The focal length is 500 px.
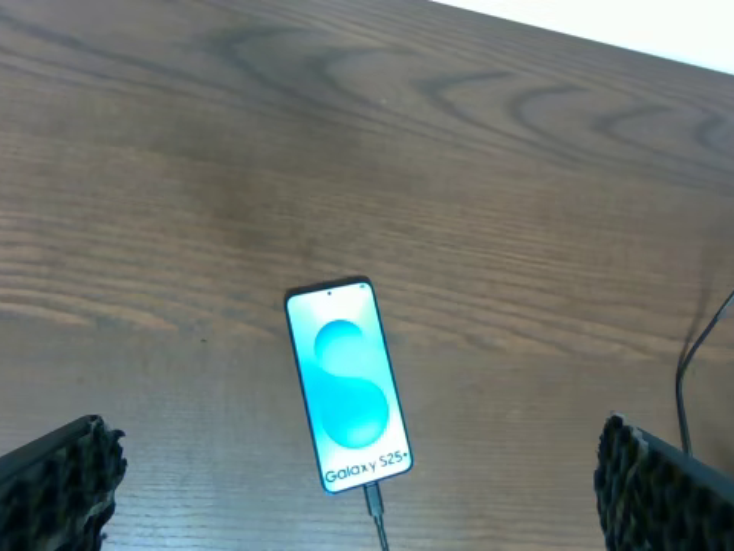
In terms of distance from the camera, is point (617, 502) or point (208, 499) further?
point (208, 499)

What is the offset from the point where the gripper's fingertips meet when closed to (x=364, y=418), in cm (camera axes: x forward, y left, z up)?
(29.8, 0.0, -7.9)

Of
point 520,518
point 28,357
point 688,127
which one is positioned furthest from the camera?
point 688,127

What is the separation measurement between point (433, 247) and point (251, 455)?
0.231 meters

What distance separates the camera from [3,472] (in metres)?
0.069

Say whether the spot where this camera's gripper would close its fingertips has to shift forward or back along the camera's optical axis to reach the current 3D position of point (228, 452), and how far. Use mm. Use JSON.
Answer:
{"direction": "forward", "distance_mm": 276}

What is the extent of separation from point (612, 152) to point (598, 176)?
37mm

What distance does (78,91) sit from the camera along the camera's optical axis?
15.60 inches

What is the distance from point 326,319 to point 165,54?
265 mm

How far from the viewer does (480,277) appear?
1.497 ft

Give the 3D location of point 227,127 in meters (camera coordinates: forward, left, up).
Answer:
(0.422, 0.119, 0.126)

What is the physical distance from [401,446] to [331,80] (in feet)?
1.074

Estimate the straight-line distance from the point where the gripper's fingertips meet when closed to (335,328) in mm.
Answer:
308

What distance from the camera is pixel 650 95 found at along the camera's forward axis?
560 mm

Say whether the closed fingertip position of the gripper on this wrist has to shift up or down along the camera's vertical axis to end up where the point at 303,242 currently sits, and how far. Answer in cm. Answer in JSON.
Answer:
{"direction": "up", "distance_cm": 6.2}

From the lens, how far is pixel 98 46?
408mm

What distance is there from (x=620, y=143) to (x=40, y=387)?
0.581 meters

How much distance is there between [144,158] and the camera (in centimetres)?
39.9

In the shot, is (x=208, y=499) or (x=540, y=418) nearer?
(x=208, y=499)

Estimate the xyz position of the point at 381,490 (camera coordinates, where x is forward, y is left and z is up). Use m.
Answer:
(0.395, -0.011, -0.171)

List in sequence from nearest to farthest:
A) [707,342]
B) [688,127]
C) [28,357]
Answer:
[28,357] → [707,342] → [688,127]

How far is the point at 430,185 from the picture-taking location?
1.514ft

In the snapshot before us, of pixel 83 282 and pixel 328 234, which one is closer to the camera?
pixel 83 282

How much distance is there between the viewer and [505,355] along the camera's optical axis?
17.58 inches

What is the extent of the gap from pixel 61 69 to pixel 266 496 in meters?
0.375

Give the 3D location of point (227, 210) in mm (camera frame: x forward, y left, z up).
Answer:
(408, 115, 53)

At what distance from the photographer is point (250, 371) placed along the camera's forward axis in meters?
0.387
